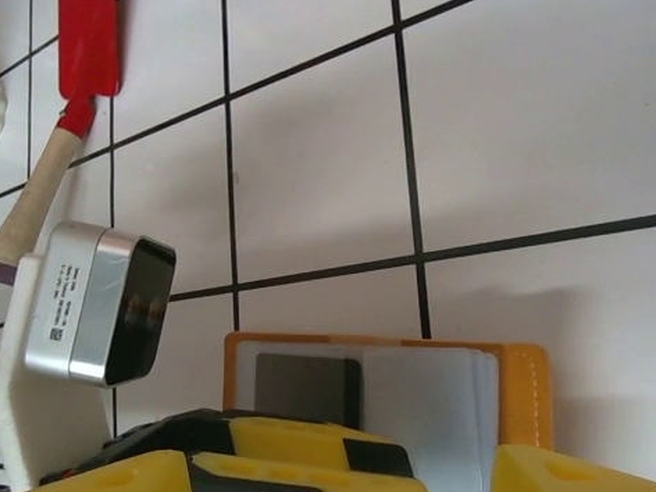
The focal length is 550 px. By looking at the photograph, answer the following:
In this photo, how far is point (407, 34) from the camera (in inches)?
9.20

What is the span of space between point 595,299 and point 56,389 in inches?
6.61

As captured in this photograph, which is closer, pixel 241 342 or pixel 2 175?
pixel 241 342

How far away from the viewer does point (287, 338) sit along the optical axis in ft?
0.798

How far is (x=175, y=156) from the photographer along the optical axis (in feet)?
1.011

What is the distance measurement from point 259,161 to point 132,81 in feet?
0.407

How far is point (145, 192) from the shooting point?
0.320 m

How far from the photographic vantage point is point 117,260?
0.463 feet

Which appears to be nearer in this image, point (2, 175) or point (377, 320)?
point (377, 320)

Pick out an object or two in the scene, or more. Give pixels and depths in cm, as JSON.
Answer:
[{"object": "red spatula", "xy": [85, 32], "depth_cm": 35.5}, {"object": "dark grey card", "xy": [307, 382], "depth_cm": 22.6}, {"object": "holder", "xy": [526, 385], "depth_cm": 17.5}]

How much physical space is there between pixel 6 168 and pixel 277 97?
266 millimetres

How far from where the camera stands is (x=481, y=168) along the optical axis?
0.208m

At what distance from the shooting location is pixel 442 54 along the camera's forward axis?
22.3cm

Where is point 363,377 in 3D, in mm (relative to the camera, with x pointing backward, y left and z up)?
(-211, -14, -51)

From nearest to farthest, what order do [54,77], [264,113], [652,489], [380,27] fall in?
[652,489]
[380,27]
[264,113]
[54,77]

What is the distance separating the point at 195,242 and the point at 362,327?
0.111 m

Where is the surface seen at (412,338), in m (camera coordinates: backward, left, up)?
(-0.211, -0.032, -0.036)

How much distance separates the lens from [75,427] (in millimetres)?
151
